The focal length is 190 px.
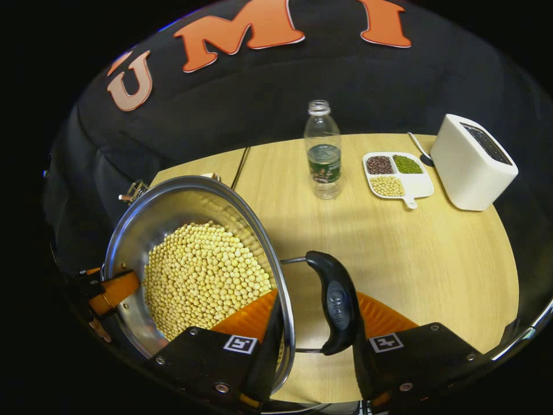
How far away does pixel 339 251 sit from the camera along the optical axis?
28.1 centimetres

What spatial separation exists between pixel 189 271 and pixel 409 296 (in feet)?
1.048

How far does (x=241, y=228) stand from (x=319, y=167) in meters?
0.176

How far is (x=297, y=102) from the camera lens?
469mm

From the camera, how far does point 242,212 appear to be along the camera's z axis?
139mm

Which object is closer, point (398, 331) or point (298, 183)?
point (398, 331)

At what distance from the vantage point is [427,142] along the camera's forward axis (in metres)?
0.394

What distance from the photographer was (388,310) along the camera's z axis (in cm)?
8.2

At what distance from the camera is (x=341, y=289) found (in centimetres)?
9.8

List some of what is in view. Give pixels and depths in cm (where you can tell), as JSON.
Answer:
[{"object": "white box-shaped appliance", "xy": [474, 164]}, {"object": "water bottle", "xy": [322, 151]}, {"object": "pot", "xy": [171, 199], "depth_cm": 19.3}]

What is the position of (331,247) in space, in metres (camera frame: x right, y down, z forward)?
(0.090, 0.076, 0.288)

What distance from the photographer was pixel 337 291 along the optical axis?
9.8 centimetres

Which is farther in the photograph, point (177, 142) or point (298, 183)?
point (177, 142)

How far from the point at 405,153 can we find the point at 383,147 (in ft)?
0.229

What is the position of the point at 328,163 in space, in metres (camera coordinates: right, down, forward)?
(0.080, -0.079, 0.277)

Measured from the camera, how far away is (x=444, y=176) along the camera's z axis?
27.6 centimetres

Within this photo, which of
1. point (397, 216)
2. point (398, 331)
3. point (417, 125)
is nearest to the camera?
point (398, 331)

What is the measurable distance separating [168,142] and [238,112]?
30.0 centimetres
